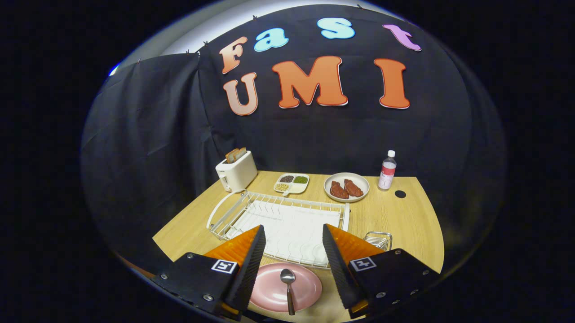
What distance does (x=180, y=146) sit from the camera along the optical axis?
77.9cm

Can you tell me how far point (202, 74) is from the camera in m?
0.682

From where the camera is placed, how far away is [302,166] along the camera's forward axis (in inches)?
33.44

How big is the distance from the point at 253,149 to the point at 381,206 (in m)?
0.821

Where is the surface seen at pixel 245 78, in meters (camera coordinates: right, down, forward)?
(-0.261, -0.579, 0.661)

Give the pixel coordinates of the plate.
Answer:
[310, 287]

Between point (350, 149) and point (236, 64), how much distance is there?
0.869 metres

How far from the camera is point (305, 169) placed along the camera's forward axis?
85.5cm

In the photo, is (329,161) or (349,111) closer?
(349,111)

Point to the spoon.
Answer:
[288,282]

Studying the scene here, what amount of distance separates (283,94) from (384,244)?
79.7 cm

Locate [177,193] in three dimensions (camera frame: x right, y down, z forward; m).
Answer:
(-0.801, 0.206, 0.784)

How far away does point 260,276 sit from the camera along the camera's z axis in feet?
0.856

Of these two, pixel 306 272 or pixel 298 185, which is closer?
pixel 306 272

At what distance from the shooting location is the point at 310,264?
0.959 ft

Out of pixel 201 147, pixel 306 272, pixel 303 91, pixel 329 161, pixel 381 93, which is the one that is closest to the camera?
pixel 306 272

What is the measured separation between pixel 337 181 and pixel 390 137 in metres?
0.350

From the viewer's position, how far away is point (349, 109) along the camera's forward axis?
57.4cm

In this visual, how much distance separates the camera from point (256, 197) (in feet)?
1.898
